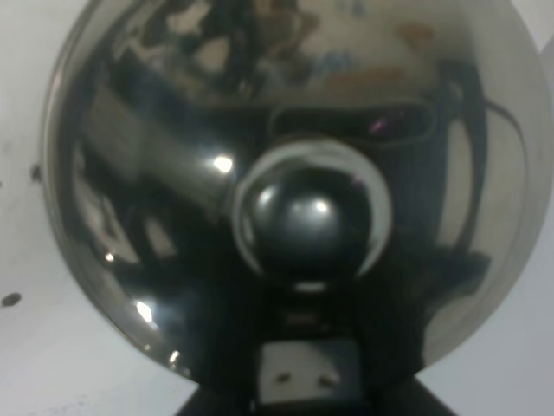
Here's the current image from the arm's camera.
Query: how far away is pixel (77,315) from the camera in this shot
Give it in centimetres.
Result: 28.1 cm
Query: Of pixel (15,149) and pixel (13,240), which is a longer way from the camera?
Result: pixel (13,240)
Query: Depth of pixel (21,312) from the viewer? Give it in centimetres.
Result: 25.7 cm
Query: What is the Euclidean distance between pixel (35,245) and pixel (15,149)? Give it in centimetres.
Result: 5.8 cm
